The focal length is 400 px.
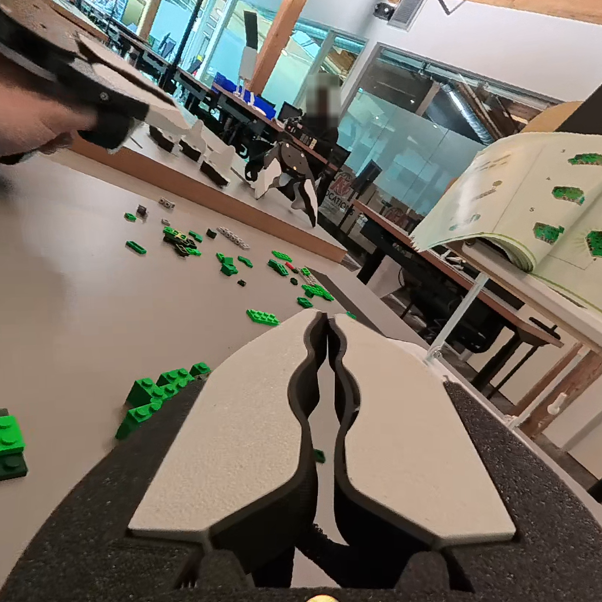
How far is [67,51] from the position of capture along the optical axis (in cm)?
29.7

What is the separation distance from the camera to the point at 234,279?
1.428ft

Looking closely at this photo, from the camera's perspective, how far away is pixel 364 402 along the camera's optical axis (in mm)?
85

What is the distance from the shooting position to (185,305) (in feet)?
1.081

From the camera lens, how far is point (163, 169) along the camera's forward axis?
56.9 cm

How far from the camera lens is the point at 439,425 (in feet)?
0.257

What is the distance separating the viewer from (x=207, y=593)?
0.158ft

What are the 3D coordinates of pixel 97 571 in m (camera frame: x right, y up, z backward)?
(-0.029, -0.040, -0.055)

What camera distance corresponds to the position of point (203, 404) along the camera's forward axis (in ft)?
0.284

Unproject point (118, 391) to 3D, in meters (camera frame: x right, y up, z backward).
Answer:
(-0.093, -0.049, -0.208)

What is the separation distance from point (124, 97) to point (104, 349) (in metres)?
0.198

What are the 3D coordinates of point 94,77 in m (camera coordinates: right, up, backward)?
(-0.141, 0.149, -0.309)

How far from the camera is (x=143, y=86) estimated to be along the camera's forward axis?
14.59 inches
